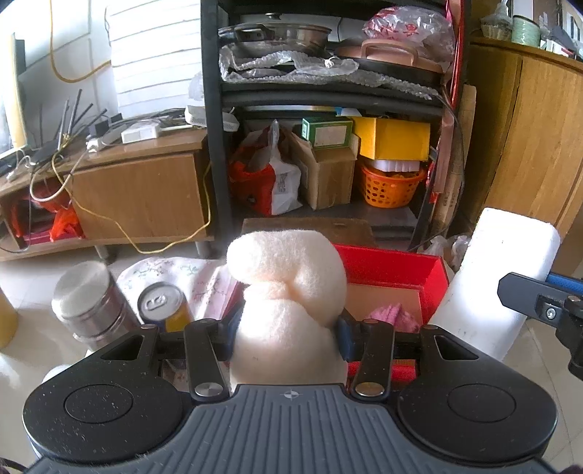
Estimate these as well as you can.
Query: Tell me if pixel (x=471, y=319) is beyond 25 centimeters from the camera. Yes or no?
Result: no
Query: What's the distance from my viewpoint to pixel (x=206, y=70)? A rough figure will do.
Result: Around 44 centimeters.
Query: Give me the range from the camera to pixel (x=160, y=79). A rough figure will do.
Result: Looks like 68 centimeters.
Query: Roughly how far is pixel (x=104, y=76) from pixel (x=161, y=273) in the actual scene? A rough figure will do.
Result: I get 85 centimeters.
